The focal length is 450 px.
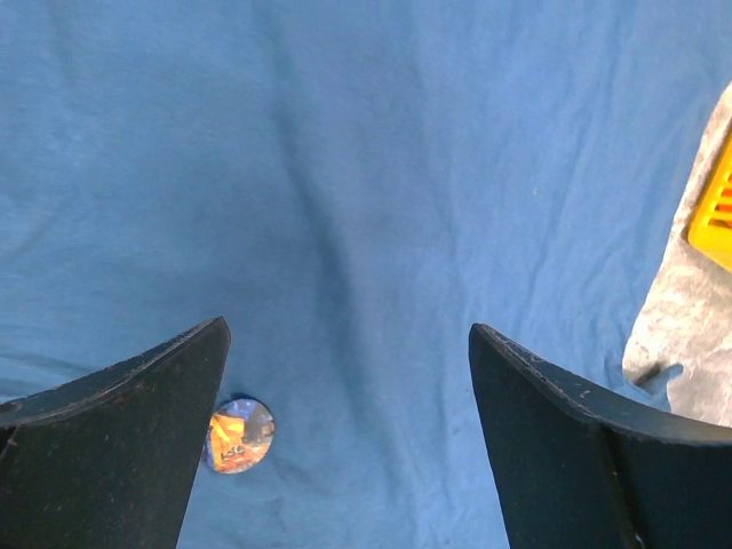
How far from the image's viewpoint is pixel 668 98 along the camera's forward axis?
1.162ft

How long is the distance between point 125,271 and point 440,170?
7.40 inches

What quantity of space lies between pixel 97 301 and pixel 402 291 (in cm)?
17.1

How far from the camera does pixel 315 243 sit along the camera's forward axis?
0.841 ft

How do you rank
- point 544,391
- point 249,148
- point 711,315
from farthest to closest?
point 711,315
point 249,148
point 544,391

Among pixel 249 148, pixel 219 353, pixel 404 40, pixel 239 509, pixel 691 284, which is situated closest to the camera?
pixel 219 353

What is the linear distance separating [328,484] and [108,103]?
0.845 feet

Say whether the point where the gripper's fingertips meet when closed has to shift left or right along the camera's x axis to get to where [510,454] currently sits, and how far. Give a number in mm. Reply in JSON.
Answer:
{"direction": "right", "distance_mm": 41}

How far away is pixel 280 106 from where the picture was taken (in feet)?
0.754

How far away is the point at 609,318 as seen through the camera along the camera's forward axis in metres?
0.391

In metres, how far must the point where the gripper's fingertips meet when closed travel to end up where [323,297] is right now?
0.119

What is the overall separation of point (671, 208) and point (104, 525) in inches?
18.04

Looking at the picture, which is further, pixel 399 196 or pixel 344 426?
pixel 344 426

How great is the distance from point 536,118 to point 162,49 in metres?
0.232

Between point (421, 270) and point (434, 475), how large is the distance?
0.164 m

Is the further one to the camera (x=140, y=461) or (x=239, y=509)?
(x=239, y=509)

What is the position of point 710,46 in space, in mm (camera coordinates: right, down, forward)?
(282, -188, 361)

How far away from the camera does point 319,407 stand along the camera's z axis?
28.4 cm

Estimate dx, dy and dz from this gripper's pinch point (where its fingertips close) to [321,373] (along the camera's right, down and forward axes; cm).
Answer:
(-2.0, 4.2, 13.0)

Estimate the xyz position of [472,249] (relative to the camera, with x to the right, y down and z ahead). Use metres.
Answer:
(0.074, -0.019, 0.307)

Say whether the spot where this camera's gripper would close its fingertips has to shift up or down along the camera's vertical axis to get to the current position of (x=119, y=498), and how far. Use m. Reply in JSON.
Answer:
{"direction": "down", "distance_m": 0.025}

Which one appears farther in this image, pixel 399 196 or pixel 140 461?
pixel 399 196

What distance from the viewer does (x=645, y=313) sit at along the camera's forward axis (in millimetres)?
419

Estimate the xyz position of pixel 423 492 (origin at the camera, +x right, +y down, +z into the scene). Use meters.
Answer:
(0.045, 0.164, 0.340)

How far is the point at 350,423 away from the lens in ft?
0.974

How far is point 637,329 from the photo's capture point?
0.419 m

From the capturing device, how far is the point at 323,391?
11.11 inches
